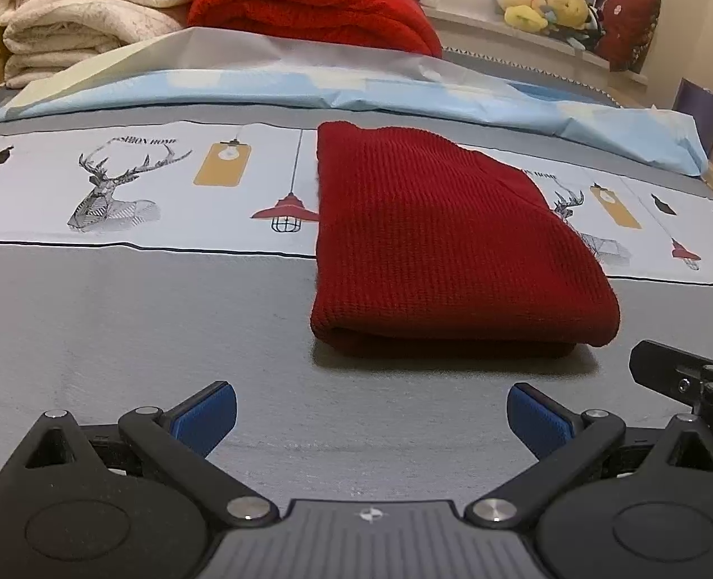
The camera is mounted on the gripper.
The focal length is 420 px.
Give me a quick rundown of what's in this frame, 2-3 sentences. A folded dark red ribbed knit item lies on a grey sheet with a white printed band showing deer, tags and hanging lamps. A black gripper with blue pads is open in the foreground. Behind are a strip of pale blue and cream fabric, some folded bedding and a few plush-looking toys on a ledge.
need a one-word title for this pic Laundry
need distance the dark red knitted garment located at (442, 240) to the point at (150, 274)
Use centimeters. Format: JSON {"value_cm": 27.7}
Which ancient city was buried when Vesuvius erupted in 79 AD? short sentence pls Pompeii was buried by the eruption, along with nearby Herculaneum.
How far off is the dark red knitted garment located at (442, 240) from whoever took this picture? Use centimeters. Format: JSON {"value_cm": 32.6}
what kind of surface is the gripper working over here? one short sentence It looks like a bed covered with a grey printed sheet.
